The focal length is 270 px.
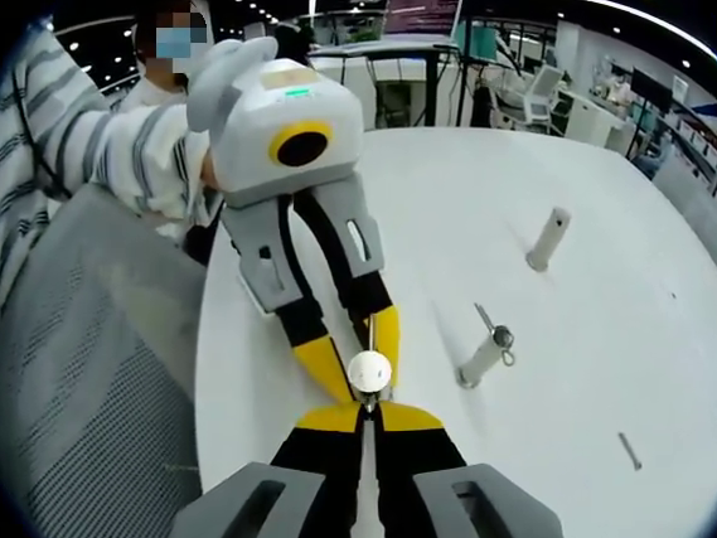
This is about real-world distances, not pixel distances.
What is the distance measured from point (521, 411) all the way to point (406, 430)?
0.392 feet

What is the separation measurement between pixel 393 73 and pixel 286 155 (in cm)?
190.0

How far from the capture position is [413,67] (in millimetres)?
1429

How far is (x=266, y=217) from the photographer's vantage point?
0.447 feet

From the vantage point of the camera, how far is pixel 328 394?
0.161 m

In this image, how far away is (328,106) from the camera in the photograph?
0.089 metres

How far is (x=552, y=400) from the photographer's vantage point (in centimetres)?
13.9

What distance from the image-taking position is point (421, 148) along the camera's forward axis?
38.9cm

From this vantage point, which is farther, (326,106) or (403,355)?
(403,355)

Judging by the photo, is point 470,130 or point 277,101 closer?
point 277,101

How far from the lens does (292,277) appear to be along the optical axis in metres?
0.134

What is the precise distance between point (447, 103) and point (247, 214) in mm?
1968

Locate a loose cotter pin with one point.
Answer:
[629, 450]

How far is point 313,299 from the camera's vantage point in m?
0.136

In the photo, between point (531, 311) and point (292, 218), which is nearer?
point (531, 311)

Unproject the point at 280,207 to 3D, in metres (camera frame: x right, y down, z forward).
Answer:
(-0.043, -0.035, 0.141)

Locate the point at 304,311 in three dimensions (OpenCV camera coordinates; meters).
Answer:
(-0.027, 0.021, 0.132)

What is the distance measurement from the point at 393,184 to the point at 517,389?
0.854 feet
